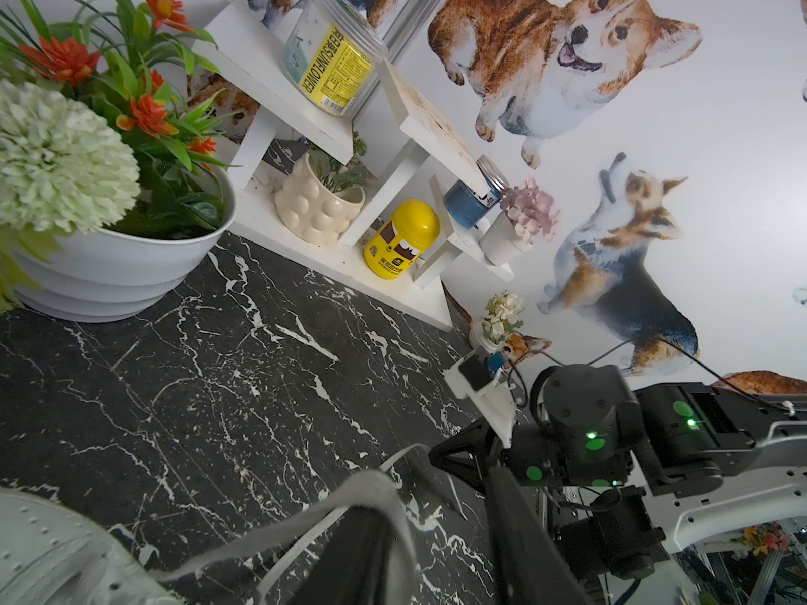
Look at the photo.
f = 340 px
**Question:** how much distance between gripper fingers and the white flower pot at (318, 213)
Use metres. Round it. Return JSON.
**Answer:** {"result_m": 0.41}

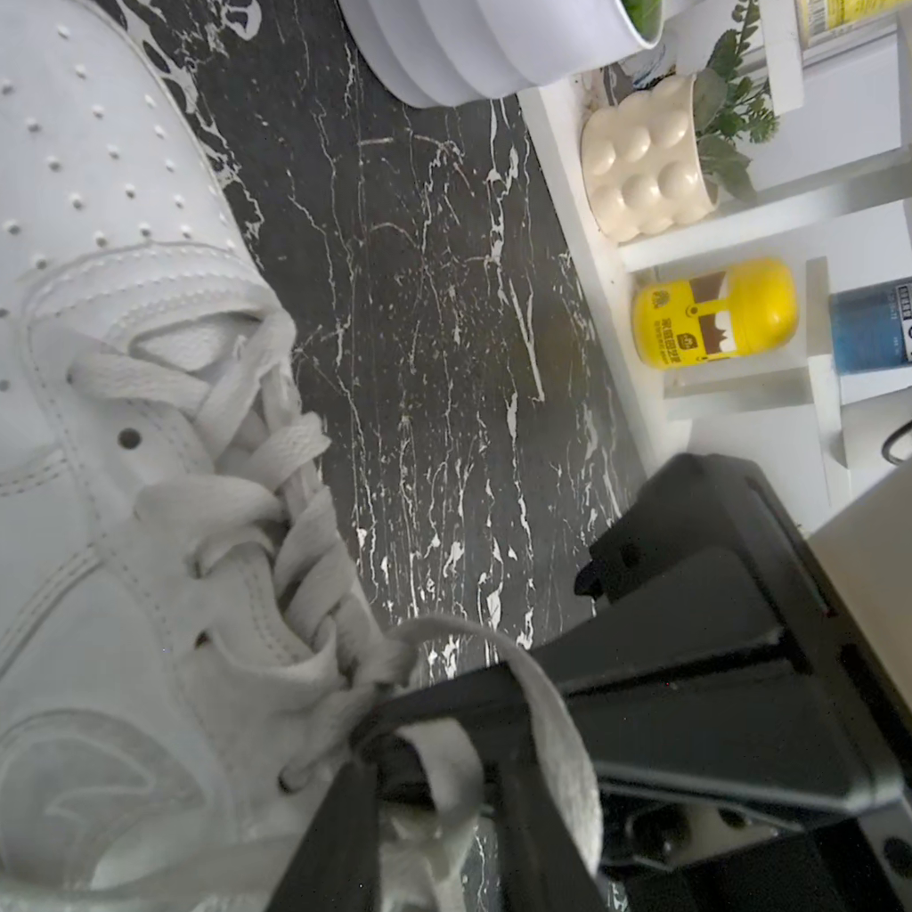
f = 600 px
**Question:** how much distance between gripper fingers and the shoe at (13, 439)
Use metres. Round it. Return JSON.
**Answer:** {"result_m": 0.09}

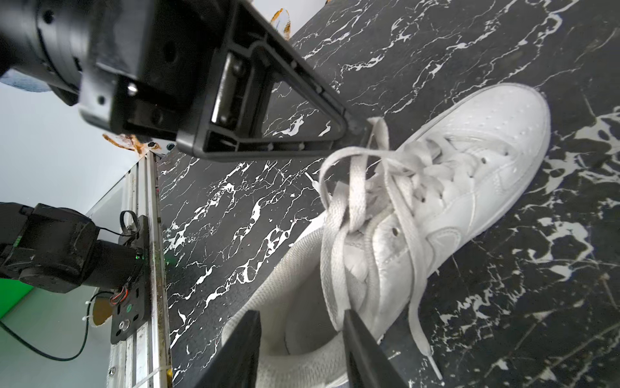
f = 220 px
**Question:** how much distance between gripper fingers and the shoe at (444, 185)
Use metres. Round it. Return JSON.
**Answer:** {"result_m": 0.11}

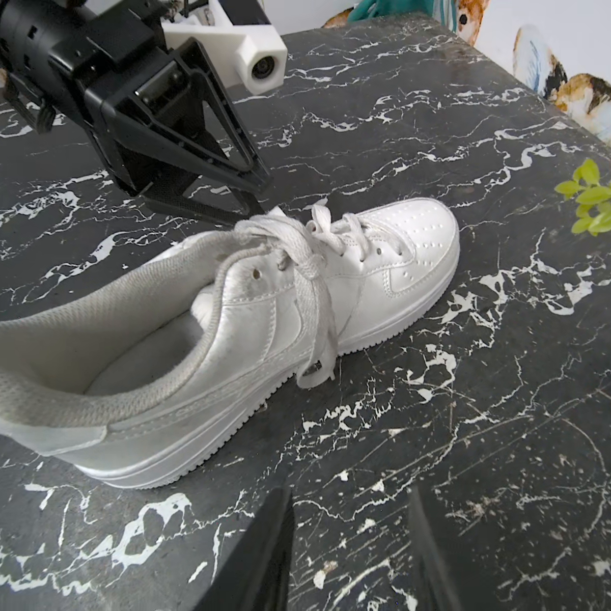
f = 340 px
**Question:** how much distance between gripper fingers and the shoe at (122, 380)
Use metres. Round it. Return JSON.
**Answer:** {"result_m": 0.15}

